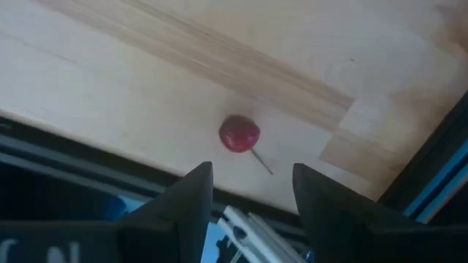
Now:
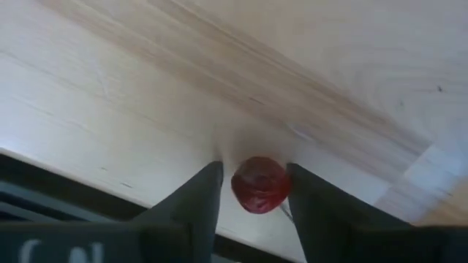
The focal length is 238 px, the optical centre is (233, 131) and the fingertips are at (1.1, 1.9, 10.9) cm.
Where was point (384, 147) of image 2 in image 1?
[322, 105]
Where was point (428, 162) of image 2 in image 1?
[355, 113]
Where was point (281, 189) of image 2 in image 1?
[253, 137]
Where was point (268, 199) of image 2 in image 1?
[245, 143]
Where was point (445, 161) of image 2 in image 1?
[367, 111]
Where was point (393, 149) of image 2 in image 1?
[329, 105]
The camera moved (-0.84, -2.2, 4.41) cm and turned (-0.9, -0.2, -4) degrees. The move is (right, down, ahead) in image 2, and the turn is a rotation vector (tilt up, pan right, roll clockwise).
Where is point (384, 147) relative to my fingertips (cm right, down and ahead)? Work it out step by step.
In image 1: (322, 105)
Lens distortion: small
With the camera's turn undone = (322, 105) rotated by (0.9, 0.2, 4) degrees = (325, 108)
Disparity in x = 325 - 384 = -59 px
Pixels from centre = 325 - 233 = 92 px
Depth = (focal length * move right - pixels from centre * move ahead) / disparity = (238 * (-0.84) - 92 * 4.41) / (-59) = (-199.92 - 405.72) / (-59) = -605.64 / (-59) = 10.3 cm
Right of the camera = (x - centre x) * depth / focal length = (384 - 233) * 10.3 / 238 = 6.5 cm
Down from the camera = (y - centre y) * depth / focal length = (147 - 131) * 10.3 / 238 = 0.7 cm
From the fingertips = (right, down, depth) - fingertips = (6.5, 0.7, 10.3) - (1.1, 1.9, 10.9) = (5.4, -1.2, -0.6) cm
Between the fingers? no
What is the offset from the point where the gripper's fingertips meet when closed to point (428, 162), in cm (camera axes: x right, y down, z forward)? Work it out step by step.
In image 1: (355, 113)
Lens distortion: small
With the camera's turn undone = (355, 113) rotated by (0.9, 0.2, 4) degrees = (357, 118)
Disparity in x = 357 - 428 = -71 px
Pixels from centre = 357 - 233 = 124 px
Depth = (focal length * move right - pixels from centre * move ahead) / disparity = (238 * (-0.84) - 124 * 4.41) / (-71) = (-199.92 - 546.84) / (-71) = -746.76 / (-71) = 10.5 cm
Right of the camera = (x - centre x) * depth / focal length = (428 - 233) * 10.5 / 238 = 8.6 cm
Down from the camera = (y - centre y) * depth / focal length = (162 - 131) * 10.5 / 238 = 1.4 cm
From the fingertips = (right, down, depth) - fingertips = (8.6, 1.4, 10.5) - (1.1, 1.9, 10.9) = (7.5, -0.5, -0.4) cm
Between the fingers? no
